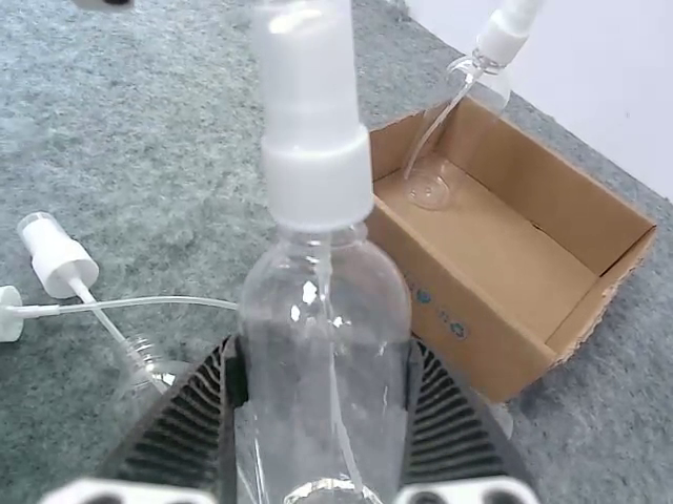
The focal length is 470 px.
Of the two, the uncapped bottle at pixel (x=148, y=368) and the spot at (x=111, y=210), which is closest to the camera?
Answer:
The uncapped bottle at pixel (x=148, y=368) is closer to the camera.
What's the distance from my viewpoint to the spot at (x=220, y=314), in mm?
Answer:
235 mm.
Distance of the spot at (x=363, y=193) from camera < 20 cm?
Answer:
Yes
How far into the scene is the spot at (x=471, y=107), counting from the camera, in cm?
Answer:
I'd say 29.5 cm.
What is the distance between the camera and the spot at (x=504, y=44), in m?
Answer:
That's 0.259 m.
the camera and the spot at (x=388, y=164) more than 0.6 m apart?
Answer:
No
